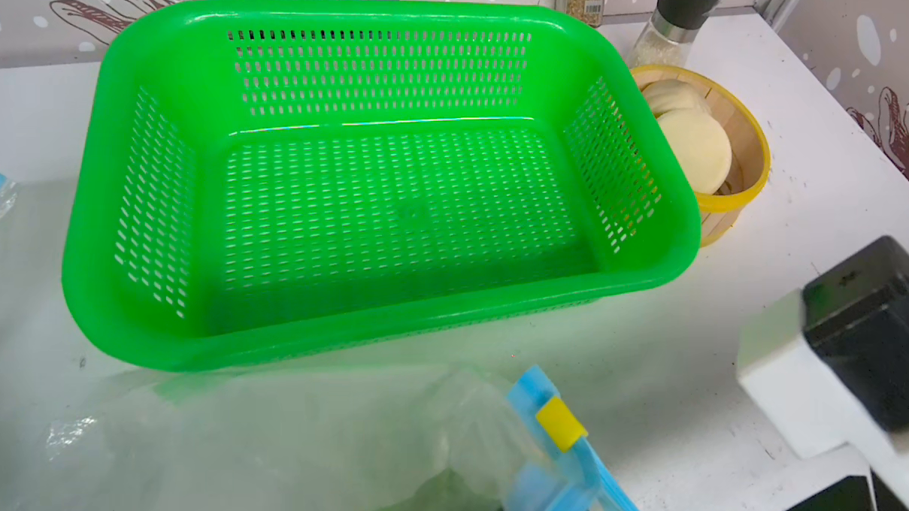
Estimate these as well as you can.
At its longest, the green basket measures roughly three hundred seventy-five millimetres.
